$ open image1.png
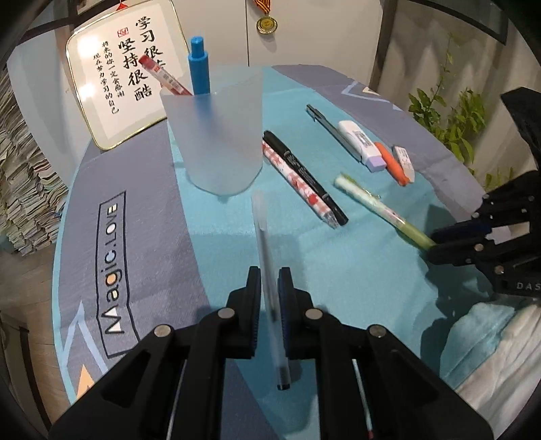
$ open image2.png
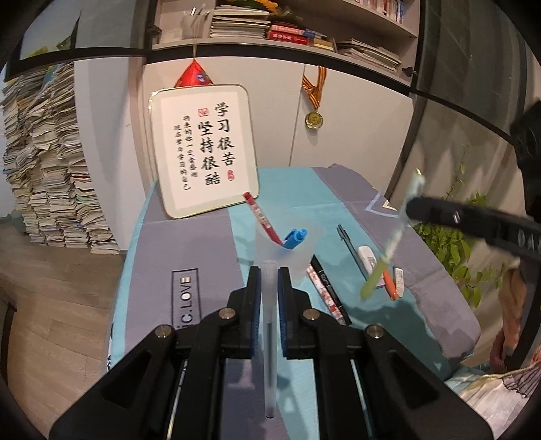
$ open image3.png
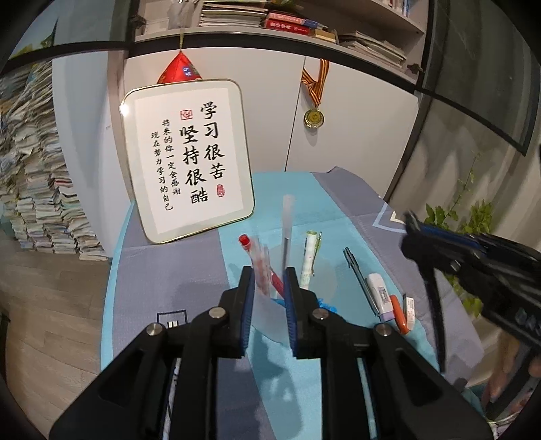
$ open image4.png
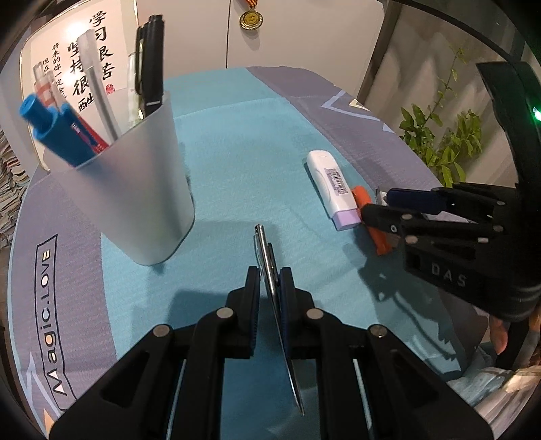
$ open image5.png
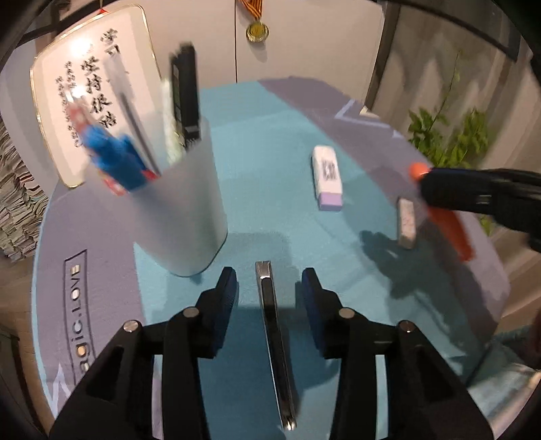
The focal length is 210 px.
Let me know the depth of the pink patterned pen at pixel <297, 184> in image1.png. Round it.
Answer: Depth: 18 centimeters.
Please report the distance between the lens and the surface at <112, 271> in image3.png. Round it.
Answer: Somewhere near 23 centimeters.
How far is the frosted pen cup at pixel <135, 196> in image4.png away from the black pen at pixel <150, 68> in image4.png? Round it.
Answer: Straight line: 6 centimeters.
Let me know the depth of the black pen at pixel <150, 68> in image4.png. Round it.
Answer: The camera is 6 centimeters from the black pen at pixel <150, 68> in image4.png.
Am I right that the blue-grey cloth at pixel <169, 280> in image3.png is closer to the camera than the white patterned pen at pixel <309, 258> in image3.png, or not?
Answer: no
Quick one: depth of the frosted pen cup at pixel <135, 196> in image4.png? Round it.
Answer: Looks like 8 centimeters.
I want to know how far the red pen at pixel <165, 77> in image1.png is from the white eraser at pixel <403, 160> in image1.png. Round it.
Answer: Looks like 25 centimeters.
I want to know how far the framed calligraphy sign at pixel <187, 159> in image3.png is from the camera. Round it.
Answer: Estimated at 28 centimeters.
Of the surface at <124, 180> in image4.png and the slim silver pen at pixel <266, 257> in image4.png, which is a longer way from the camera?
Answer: The slim silver pen at pixel <266, 257> in image4.png, it's more distant.
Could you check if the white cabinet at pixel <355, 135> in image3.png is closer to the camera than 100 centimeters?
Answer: yes
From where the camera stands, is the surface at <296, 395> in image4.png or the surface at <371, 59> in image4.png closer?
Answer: Should be the surface at <296, 395> in image4.png.
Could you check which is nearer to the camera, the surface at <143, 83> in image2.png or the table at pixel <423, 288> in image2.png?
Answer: Looks like the table at pixel <423, 288> in image2.png.
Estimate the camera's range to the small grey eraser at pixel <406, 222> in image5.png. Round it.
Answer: 17 centimeters or so.
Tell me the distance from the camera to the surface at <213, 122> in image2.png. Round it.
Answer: About 34 centimeters from the camera.
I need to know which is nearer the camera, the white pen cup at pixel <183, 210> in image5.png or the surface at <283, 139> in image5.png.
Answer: Closer: the white pen cup at pixel <183, 210> in image5.png
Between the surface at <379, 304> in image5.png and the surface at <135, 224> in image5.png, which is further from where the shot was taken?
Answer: The surface at <379, 304> in image5.png.
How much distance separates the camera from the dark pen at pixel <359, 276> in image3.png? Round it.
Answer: Depth: 29 centimeters.
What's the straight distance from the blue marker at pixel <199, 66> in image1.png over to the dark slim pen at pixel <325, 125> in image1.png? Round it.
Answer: Approximately 20 centimeters.
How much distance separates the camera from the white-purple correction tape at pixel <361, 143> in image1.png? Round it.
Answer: Roughly 20 centimeters.
